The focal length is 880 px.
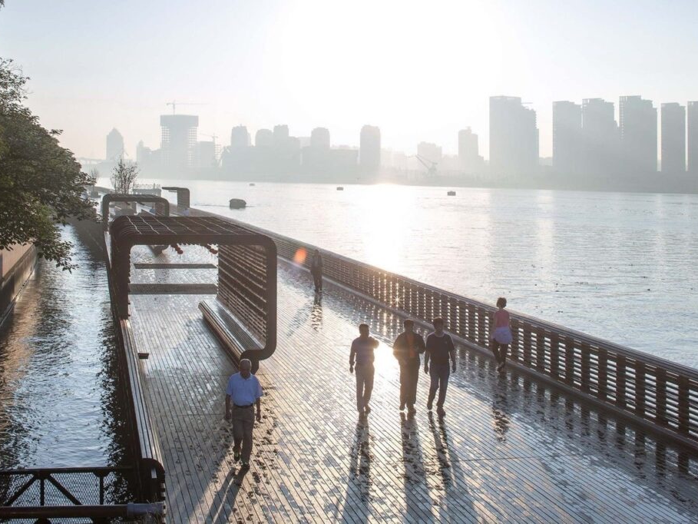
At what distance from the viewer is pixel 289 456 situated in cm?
1276

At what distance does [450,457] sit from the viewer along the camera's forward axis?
12.7 m

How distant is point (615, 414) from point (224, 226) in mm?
9881

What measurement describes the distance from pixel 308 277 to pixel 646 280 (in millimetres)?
38551

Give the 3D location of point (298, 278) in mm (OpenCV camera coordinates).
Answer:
(-2126, 693, 36874)

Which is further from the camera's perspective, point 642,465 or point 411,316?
point 411,316

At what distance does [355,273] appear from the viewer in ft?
108

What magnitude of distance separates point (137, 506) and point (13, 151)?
49.1ft

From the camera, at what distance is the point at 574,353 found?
57.3 feet

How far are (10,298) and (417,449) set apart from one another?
76.6 ft

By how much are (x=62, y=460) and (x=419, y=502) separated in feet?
21.9

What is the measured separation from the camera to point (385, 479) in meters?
11.7

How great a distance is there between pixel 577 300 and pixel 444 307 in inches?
1293

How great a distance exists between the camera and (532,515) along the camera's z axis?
10493mm

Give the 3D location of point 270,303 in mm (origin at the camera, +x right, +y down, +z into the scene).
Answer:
(-1590, 834, 17843)

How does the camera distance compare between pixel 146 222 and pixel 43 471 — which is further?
pixel 146 222

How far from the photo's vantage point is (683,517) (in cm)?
1048

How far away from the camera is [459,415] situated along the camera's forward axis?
1514 cm

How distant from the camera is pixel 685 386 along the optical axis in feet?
45.6

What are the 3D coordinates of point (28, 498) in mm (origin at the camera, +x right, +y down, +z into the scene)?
(-4456, 3278, 12201)

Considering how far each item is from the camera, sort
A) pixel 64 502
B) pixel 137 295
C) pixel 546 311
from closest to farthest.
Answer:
pixel 64 502
pixel 137 295
pixel 546 311

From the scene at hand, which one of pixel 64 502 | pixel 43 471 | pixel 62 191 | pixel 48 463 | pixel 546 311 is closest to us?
pixel 43 471
